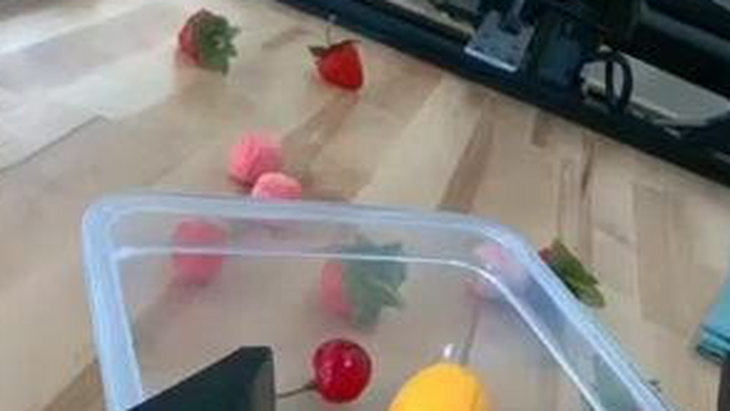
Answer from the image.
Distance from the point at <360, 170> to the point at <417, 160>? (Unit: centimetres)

About 5.3 cm.

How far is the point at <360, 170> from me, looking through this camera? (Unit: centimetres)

50.7 cm.

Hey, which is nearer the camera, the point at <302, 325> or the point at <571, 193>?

The point at <302, 325>.

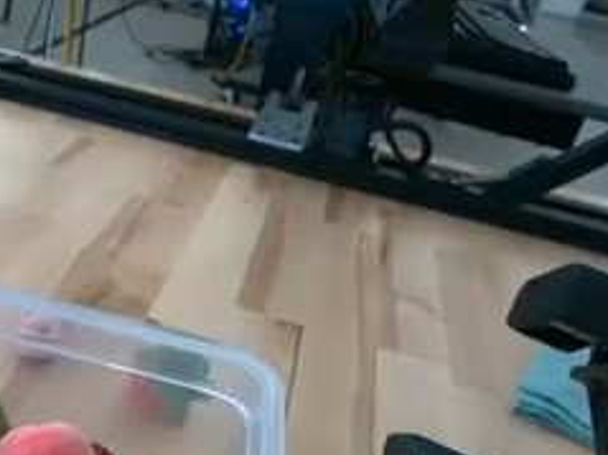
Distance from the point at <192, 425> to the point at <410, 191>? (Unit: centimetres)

About 47.5 cm.

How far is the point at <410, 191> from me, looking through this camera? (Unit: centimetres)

80.9 cm.

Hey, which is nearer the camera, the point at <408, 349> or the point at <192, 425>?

The point at <192, 425>.

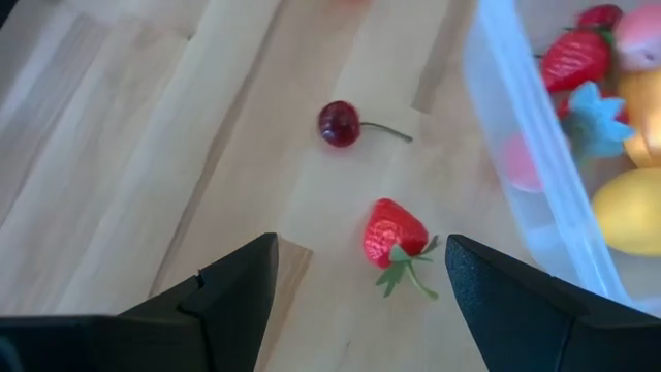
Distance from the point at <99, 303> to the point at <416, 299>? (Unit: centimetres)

About 19.4 cm.

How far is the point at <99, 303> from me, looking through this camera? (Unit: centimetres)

20.3 cm.

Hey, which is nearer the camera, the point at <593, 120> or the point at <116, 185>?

The point at <593, 120>.

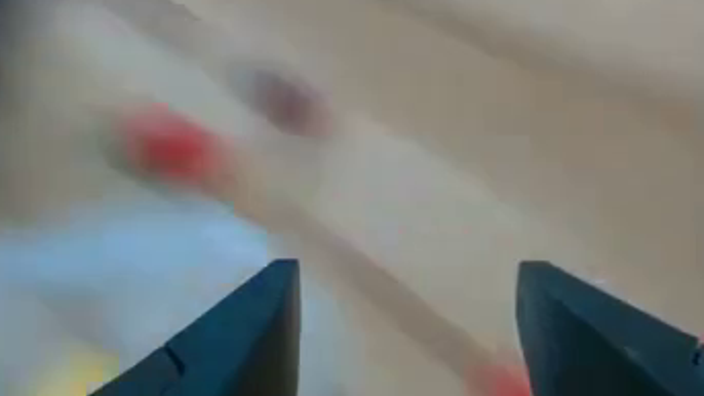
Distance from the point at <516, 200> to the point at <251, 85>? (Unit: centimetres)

About 14.0 cm.

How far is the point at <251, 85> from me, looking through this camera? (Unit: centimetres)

30.4 cm.

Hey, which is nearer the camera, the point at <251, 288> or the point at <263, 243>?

The point at <251, 288>.

